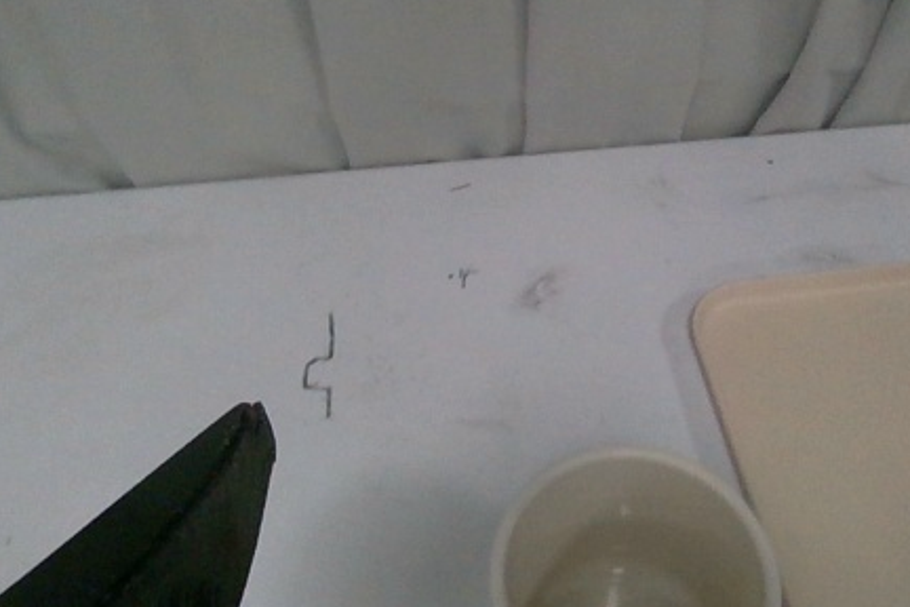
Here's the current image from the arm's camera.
Operator: Suppose a camera move to centre the mug is too large. Which side of centre will the mug end up on, left or right?
Robot: left
Operator: If this photo were mirrored left to right, would the mug end up on the left half?
Robot: yes
